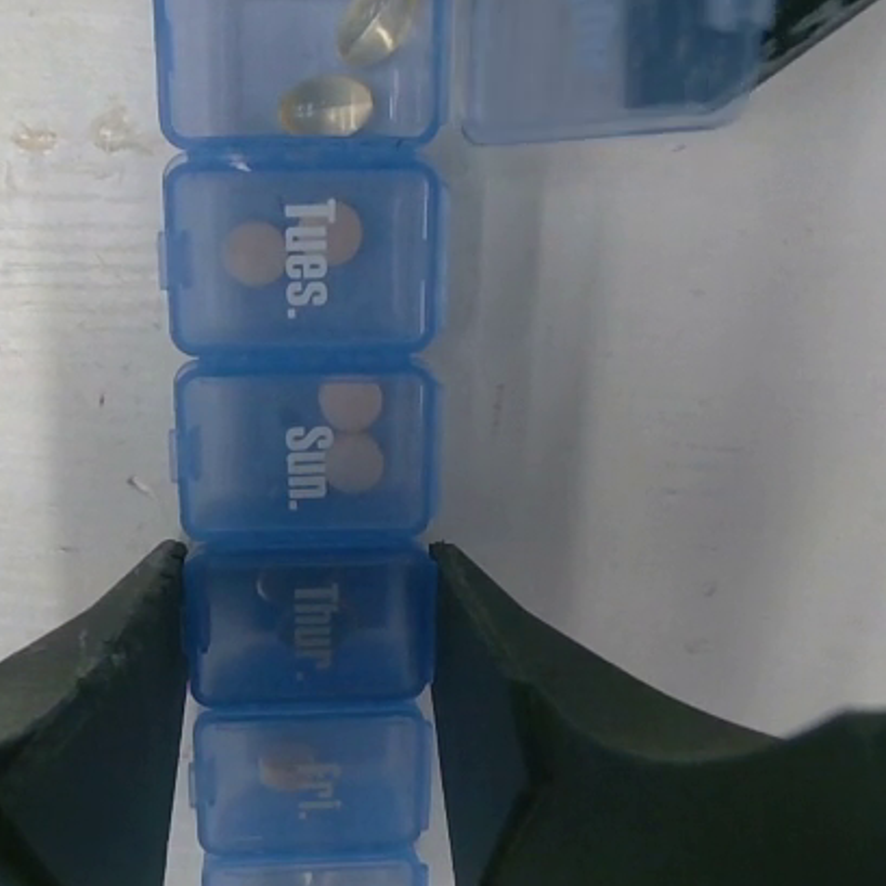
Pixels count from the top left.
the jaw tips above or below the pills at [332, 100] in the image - below
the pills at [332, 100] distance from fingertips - 7.5 centimeters
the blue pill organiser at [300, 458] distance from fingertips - 3.1 centimeters
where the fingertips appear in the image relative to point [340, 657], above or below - above
